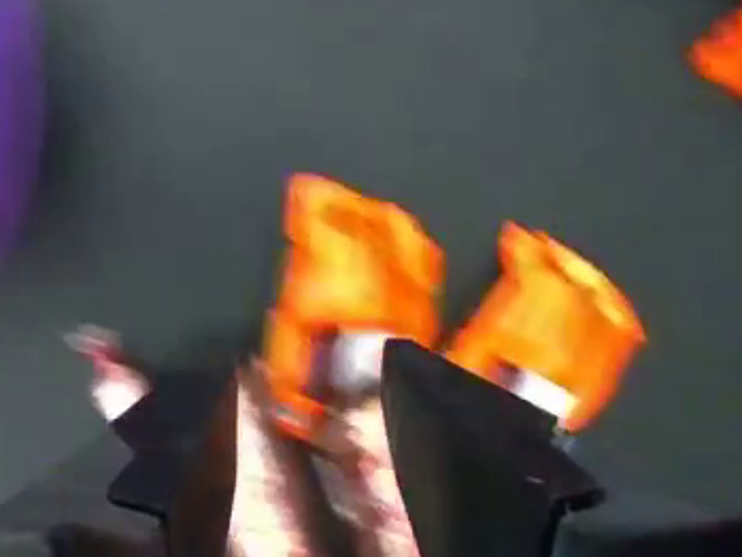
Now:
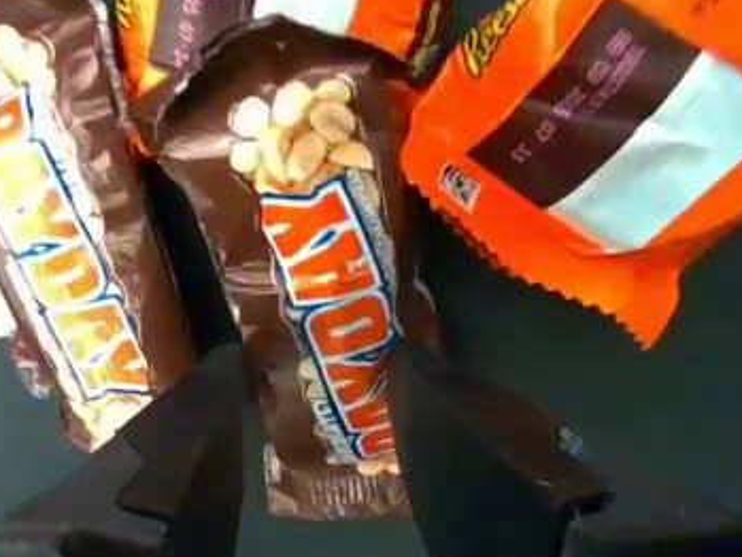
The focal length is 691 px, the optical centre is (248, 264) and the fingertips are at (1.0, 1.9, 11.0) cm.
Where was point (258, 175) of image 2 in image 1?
[361, 444]
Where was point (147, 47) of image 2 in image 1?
[303, 387]
